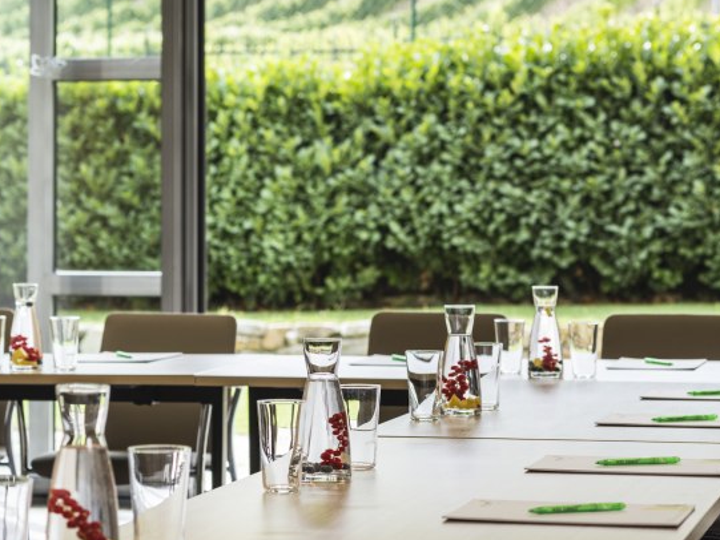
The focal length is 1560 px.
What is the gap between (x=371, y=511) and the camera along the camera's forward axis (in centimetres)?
203

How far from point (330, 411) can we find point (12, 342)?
2.25 meters

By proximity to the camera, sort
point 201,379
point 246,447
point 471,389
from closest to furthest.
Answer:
point 471,389 < point 201,379 < point 246,447

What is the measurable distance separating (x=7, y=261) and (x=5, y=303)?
0.59 ft

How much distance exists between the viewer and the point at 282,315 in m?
12.1

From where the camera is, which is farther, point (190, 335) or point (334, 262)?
point (334, 262)

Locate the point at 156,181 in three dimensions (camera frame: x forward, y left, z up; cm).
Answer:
(632, 82, 36)

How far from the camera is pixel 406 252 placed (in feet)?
39.3

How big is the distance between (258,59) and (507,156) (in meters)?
1.98

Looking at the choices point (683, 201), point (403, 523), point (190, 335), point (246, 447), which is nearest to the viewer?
point (403, 523)

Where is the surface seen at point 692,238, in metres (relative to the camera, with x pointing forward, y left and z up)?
(11.63, -2.47, 0.23)

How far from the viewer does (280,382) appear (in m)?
4.10

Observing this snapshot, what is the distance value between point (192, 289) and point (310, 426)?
4.08m

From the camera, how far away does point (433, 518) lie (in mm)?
1967

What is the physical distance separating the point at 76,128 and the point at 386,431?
3806mm

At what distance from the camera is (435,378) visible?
305cm

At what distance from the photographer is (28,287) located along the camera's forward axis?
4205 millimetres

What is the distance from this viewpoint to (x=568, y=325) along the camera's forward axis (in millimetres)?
3943

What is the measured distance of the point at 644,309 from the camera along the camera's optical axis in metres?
11.7

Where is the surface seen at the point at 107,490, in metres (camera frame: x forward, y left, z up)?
(1.44, 0.23, -0.20)

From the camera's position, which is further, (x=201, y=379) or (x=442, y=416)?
(x=201, y=379)

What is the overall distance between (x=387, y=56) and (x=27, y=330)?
24.7 feet

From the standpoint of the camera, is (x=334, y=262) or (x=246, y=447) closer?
(x=246, y=447)
